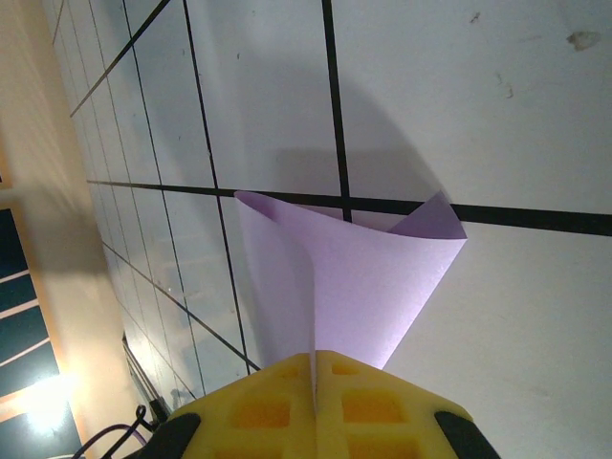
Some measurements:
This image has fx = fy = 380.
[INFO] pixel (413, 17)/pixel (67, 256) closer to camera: pixel (413, 17)
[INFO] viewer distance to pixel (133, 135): 30.7 cm
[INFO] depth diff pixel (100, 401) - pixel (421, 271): 61.7 cm
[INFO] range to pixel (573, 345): 7.6 cm
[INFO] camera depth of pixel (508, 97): 7.5 cm
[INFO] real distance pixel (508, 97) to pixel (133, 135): 29.9 cm
